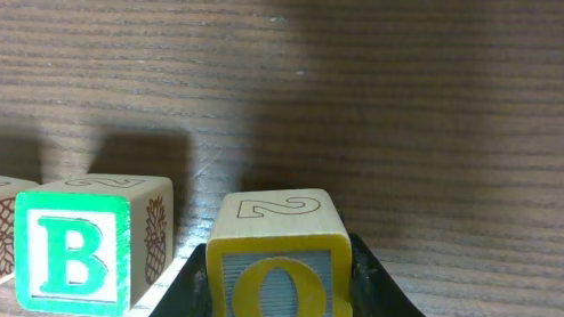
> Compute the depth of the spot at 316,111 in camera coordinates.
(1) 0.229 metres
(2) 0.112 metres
(2) 0.112 metres
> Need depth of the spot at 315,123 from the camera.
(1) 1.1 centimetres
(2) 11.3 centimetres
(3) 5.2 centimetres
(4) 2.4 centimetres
(2) 11.3 centimetres
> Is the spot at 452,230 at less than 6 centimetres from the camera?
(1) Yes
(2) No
(2) No
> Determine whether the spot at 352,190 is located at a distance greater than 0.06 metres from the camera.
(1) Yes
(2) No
(1) Yes
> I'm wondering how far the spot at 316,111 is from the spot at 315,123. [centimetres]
0.4 centimetres
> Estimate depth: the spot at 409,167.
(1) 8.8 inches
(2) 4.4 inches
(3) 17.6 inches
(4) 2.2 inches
(2) 4.4 inches
